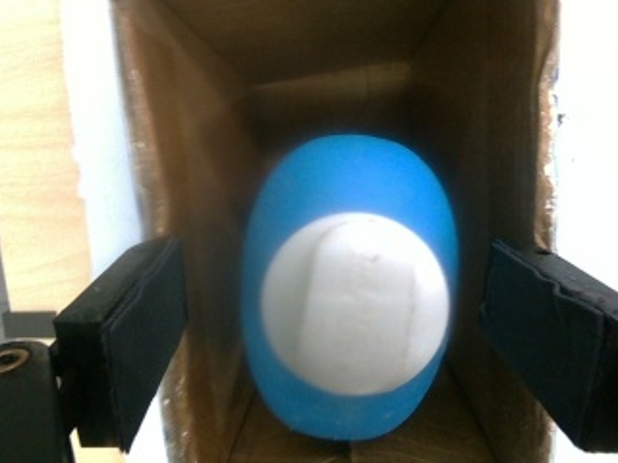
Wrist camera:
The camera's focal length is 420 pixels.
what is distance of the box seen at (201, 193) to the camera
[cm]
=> 13.8cm
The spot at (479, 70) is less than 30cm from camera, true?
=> yep
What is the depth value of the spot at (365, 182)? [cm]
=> 8.9cm
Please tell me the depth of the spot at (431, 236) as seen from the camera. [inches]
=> 3.4in
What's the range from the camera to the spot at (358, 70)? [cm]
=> 24.6cm
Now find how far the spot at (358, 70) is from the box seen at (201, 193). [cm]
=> 15.0cm
